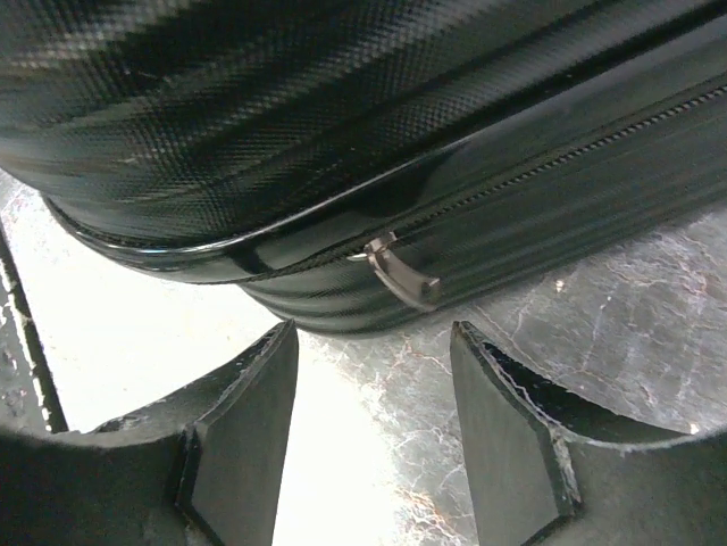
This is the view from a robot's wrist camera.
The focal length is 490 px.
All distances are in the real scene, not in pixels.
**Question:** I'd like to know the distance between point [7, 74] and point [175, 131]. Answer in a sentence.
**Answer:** The actual distance between point [7, 74] and point [175, 131] is close to 0.023 m.

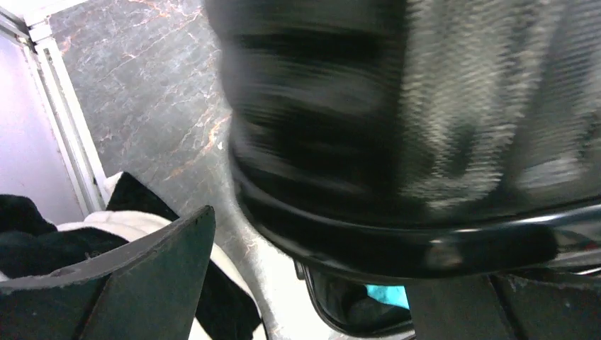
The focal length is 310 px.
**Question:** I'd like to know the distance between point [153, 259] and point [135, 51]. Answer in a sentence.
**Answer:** The actual distance between point [153, 259] and point [135, 51] is close to 0.524 m.

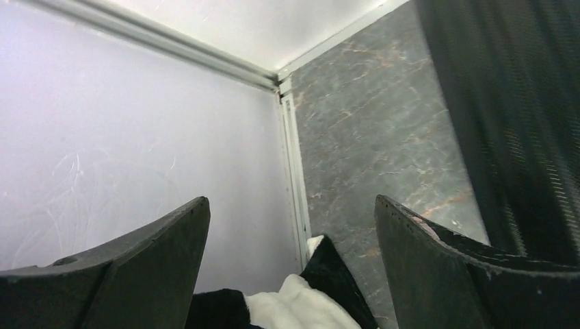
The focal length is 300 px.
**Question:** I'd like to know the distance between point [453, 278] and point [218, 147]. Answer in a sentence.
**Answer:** The actual distance between point [453, 278] and point [218, 147] is close to 0.452 m.

